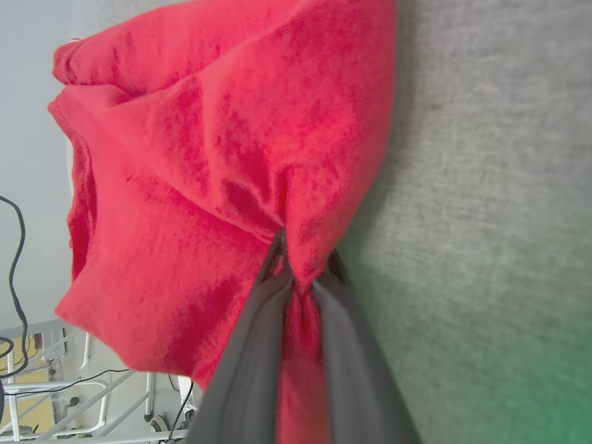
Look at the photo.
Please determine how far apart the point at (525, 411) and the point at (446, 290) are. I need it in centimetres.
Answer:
3.2 centimetres
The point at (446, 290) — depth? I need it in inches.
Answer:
3.0 inches
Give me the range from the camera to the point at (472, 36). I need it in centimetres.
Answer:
6.2 centimetres
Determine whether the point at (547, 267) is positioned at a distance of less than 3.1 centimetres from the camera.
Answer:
nope
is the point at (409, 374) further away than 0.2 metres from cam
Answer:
nope
